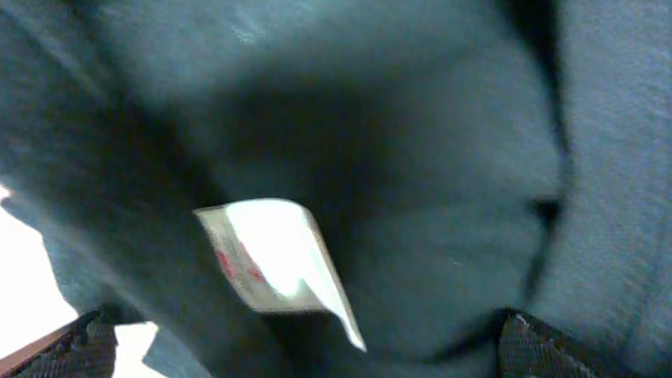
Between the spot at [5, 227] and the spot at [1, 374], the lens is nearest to the spot at [1, 374].
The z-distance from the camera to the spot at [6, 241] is 0.121 meters.
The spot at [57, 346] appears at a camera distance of 0.071 meters.
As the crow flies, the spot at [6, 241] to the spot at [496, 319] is 0.144 meters.
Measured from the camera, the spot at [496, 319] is 0.104 meters away.
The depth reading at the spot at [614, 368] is 0.069 meters.
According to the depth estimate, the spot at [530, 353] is 0.086 meters from the camera.
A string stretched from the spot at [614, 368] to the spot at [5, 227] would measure 0.157 meters.
